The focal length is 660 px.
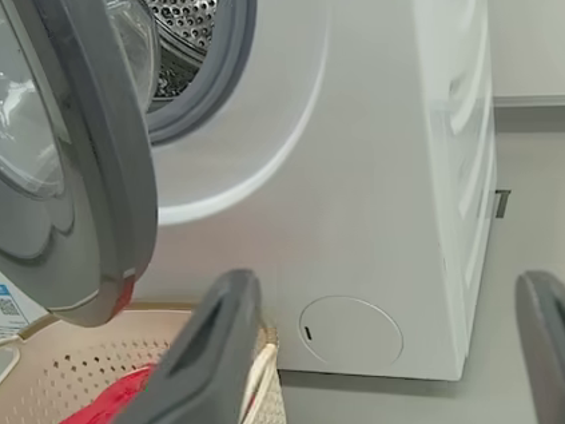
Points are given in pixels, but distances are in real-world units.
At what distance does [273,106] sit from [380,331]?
238 millimetres

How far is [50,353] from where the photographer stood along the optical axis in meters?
0.689

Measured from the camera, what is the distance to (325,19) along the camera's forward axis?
0.500 metres

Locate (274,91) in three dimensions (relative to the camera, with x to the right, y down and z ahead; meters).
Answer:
(-0.006, -0.096, 0.550)

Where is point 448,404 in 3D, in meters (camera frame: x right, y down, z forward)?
(0.167, 0.196, 0.646)

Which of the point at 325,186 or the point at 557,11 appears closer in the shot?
the point at 325,186

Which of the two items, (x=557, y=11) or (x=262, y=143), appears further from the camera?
(x=557, y=11)

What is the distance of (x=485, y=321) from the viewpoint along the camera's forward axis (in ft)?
2.441

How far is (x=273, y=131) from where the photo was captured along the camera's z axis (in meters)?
0.569

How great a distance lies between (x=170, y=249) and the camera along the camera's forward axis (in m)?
0.649

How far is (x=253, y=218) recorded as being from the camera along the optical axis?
0.603 m

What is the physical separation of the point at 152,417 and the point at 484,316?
0.724 metres

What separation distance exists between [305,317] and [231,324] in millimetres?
561

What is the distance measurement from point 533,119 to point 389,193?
29.45 inches

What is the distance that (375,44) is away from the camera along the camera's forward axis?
488 millimetres

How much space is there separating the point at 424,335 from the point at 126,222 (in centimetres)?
35.2

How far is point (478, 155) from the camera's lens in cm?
77.5

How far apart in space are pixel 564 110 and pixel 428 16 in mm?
810

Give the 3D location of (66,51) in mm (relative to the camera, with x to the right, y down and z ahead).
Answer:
(-97, -71, 320)

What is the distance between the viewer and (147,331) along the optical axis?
0.679 m
